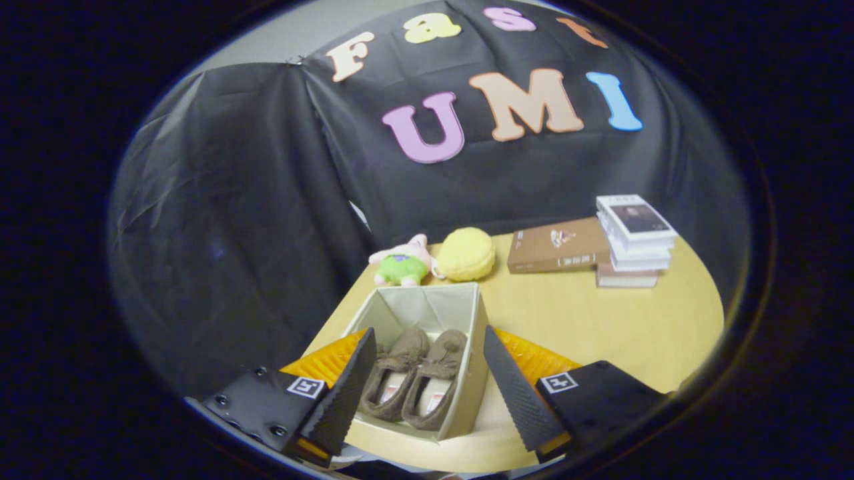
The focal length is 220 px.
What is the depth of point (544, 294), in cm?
45.3
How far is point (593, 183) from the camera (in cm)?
64.1
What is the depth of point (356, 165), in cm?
93.9
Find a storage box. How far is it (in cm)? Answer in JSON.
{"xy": [440, 307], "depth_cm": 38.6}
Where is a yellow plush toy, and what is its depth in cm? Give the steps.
Pixel: (467, 254)
Edges: (440, 251), (494, 258)
Size in pixels = √((494 - 440)² + (258 - 251)²) = 54 px
True size ≈ 14.7 cm
Distance = focal length · true size / size in pixels = 220 · 14.7 / 54 = 59.9 cm
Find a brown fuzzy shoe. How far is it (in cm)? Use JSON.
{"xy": [431, 391], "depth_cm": 31.0}
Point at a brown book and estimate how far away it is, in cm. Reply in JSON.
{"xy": [564, 245], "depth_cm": 49.3}
